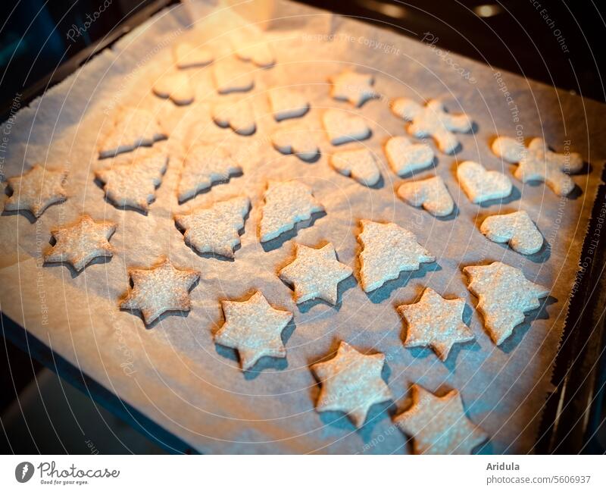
How wide is the six-pointed star cookie at (438, 424), so I know how far to open the claw?
=> ~5.0 cm
Camera-wise, the six-pointed star cookie at (438, 424) or the heart-shaped cookie at (513, 231), which is closer?
=> The six-pointed star cookie
How long is the heart-shaped cookie at (513, 231), measured along its longest visible side?
=> ~4.5 cm
